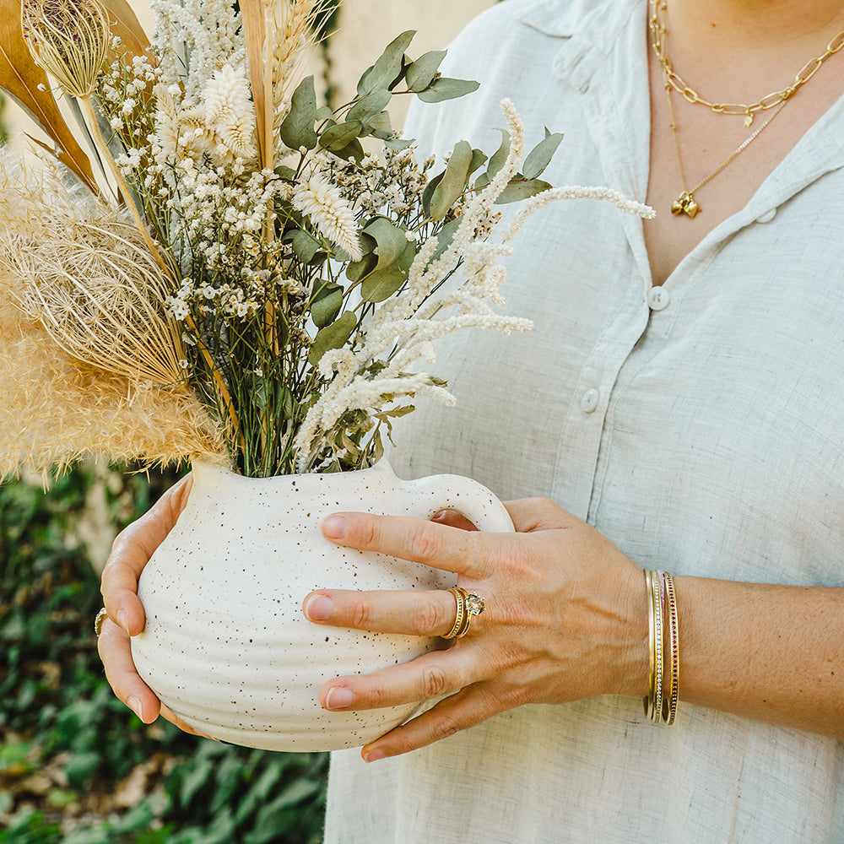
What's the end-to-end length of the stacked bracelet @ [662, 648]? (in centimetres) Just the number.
7.1
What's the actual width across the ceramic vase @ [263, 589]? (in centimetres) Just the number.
15.9
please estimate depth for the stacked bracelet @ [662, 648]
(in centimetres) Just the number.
62.7
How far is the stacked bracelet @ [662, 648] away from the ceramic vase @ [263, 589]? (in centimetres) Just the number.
19.7
